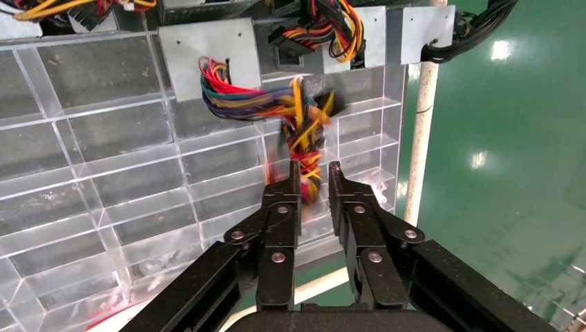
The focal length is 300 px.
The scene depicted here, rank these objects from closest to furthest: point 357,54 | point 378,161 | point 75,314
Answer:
point 357,54
point 75,314
point 378,161

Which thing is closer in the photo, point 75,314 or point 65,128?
point 65,128

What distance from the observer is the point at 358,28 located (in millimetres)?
292

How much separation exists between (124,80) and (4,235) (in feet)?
0.877

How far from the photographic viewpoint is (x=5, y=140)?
0.359 meters

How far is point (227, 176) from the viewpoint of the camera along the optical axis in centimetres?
50.3

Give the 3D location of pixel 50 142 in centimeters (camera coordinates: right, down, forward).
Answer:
(-31.0, -3.3, 37.9)

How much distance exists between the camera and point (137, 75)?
0.387 meters

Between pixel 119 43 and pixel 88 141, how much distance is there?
0.135 m

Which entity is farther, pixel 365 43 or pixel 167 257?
pixel 167 257

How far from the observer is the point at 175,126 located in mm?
435

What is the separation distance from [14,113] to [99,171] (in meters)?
0.109

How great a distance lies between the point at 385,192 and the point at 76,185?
1.787 ft

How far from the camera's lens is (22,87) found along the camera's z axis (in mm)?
343

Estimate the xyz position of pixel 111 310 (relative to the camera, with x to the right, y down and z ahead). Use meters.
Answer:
(-0.298, 0.229, 0.485)

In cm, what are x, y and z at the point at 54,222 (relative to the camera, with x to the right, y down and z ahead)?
(-34.0, 7.5, 42.2)

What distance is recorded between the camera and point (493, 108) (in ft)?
2.265

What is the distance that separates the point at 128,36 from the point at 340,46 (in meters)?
0.236

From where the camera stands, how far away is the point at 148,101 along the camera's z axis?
1.221ft

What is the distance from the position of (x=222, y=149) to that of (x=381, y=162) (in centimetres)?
32.9

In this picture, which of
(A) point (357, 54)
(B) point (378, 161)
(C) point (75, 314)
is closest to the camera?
(A) point (357, 54)

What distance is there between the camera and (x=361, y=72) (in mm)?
523

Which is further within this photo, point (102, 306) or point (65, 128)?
point (102, 306)
